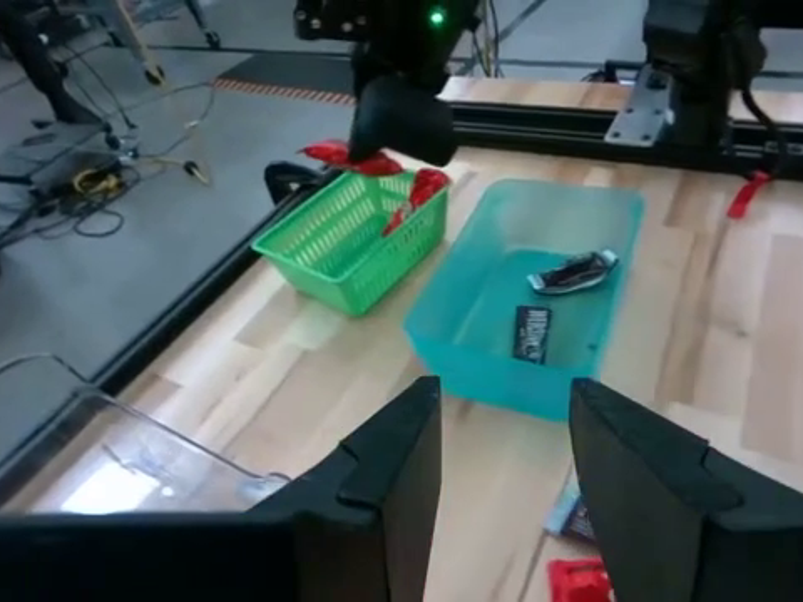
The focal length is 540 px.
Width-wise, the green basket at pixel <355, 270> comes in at 14.8 centimeters.
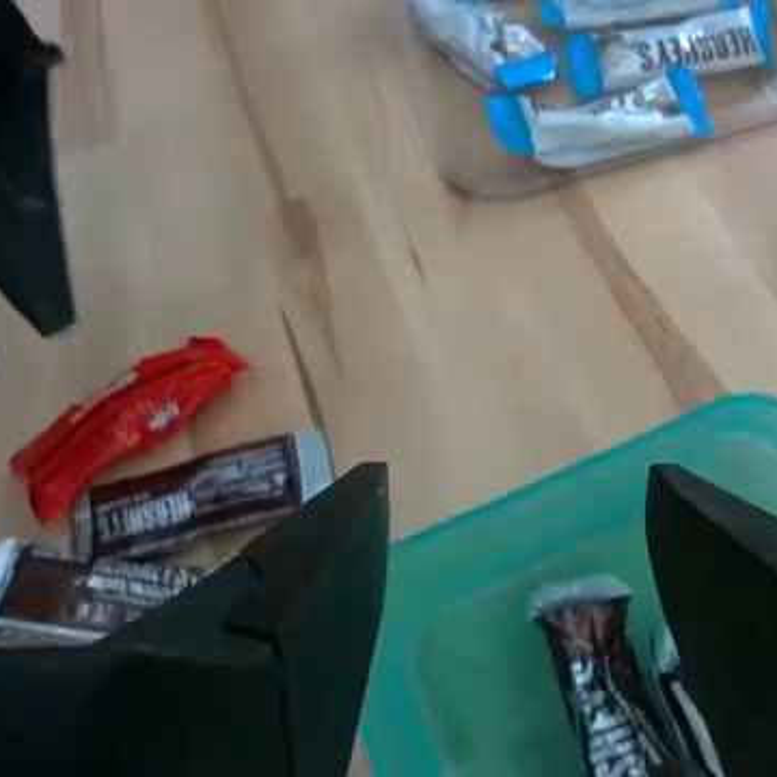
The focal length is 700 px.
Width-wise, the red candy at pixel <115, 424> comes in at 2.4 centimeters.
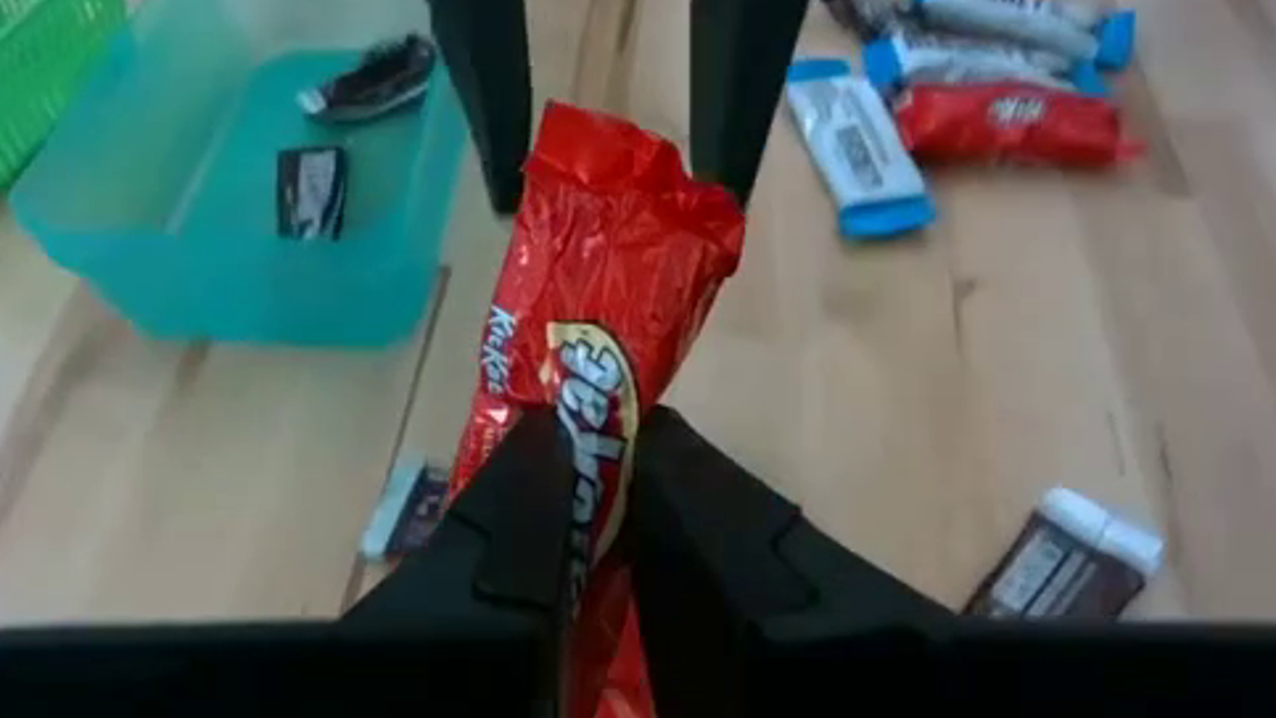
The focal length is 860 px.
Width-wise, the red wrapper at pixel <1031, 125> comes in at 3.1 centimeters.
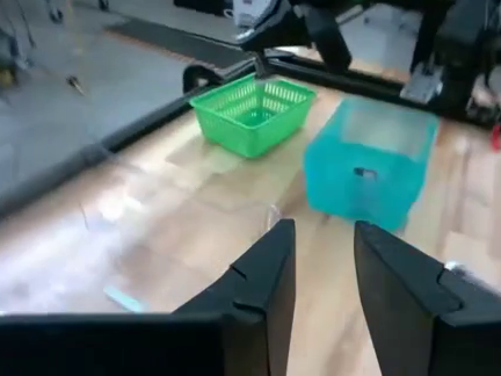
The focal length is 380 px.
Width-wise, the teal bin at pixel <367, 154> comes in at 12.7 centimeters.
